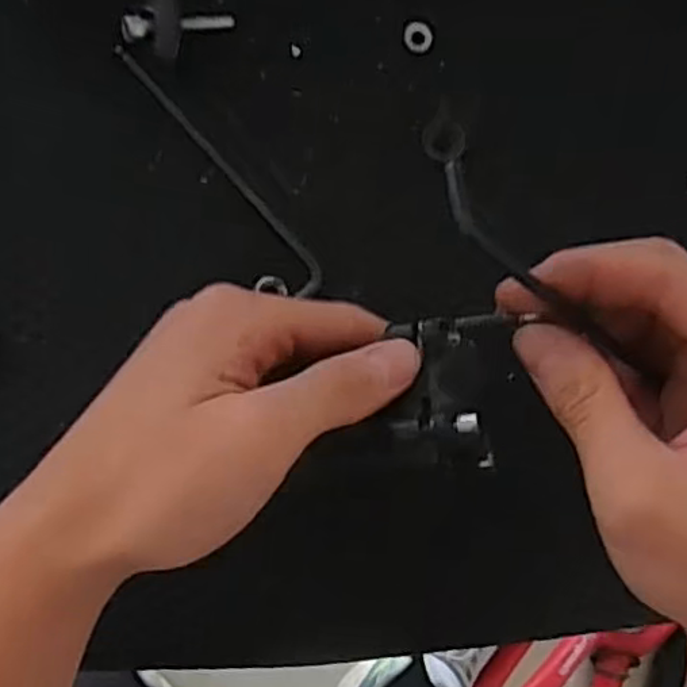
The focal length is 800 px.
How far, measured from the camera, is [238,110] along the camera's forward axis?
0.355 metres

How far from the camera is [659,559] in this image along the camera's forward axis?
211 millimetres

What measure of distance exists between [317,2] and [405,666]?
0.511 metres

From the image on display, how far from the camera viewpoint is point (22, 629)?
0.667ft

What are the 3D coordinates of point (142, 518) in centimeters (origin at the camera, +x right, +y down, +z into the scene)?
(-5.3, 4.7, 20.6)

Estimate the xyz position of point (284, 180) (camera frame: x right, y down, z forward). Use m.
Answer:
(-0.024, -0.063, 0.354)

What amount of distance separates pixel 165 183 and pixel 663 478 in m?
0.229

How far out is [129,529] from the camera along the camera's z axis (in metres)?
0.206

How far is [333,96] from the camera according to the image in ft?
1.198

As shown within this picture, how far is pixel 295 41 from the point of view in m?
0.368

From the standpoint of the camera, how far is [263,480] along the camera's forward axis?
221 mm

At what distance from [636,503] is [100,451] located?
147 millimetres

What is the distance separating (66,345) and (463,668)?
1.655ft

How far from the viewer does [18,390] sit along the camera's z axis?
1.035ft

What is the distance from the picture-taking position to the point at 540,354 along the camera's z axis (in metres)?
0.240

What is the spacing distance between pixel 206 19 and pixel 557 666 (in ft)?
1.864

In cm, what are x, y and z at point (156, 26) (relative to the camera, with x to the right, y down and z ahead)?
(-7.2, -11.6, 34.4)
